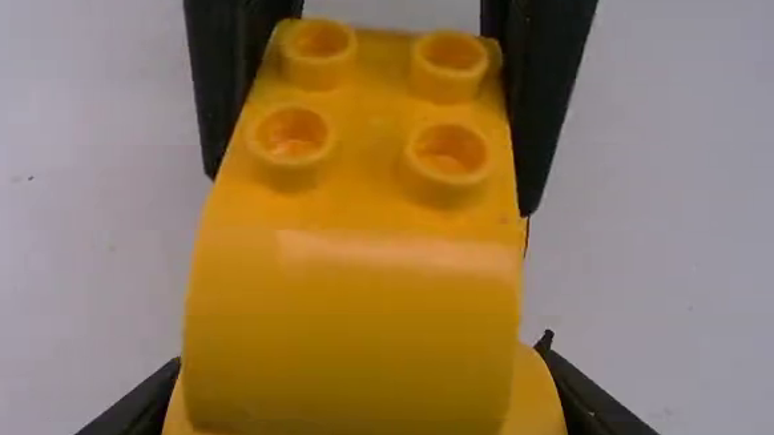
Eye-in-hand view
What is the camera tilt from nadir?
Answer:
33 degrees
